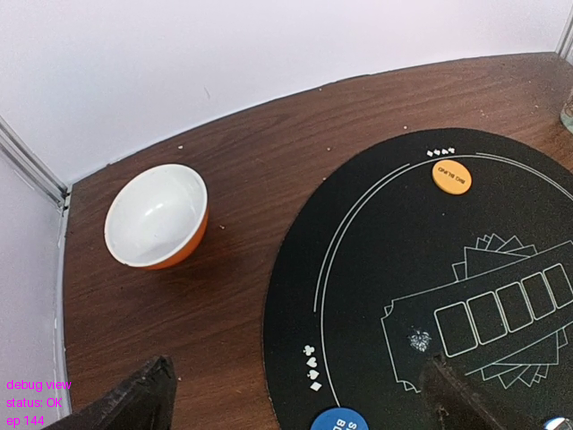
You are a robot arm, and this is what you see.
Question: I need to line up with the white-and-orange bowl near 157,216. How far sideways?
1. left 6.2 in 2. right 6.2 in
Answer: 1

